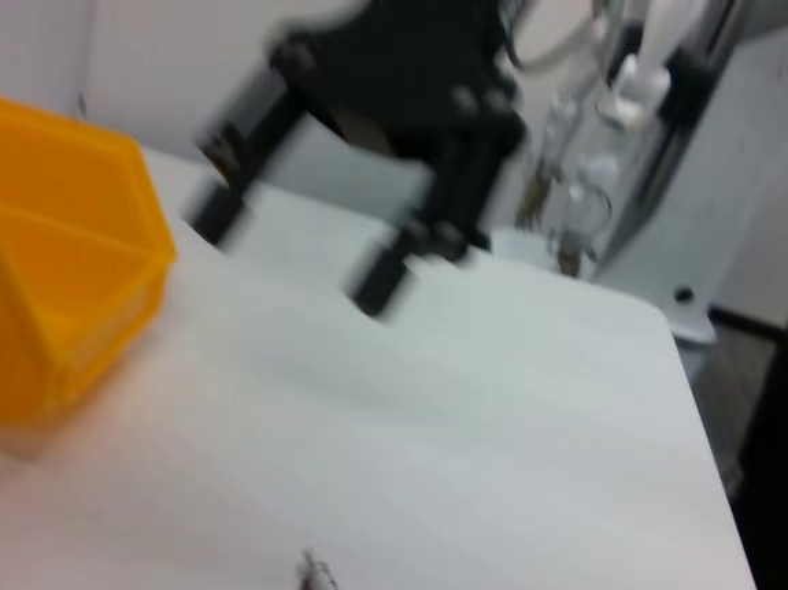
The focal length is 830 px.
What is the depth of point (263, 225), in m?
0.712
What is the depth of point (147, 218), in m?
0.474
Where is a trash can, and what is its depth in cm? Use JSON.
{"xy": [22, 301], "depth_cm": 35.7}
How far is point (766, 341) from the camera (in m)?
2.815
